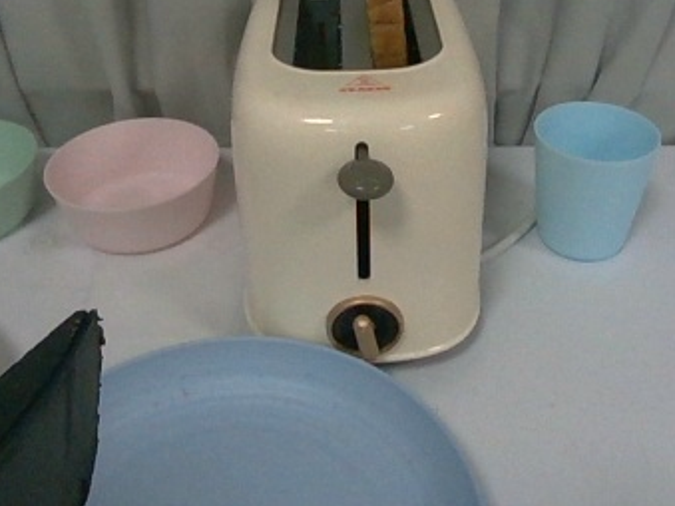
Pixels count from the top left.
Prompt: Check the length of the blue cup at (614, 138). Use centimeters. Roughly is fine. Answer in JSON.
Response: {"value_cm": 10}

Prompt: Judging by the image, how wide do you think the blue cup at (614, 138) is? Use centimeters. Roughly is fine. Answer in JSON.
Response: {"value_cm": 7}

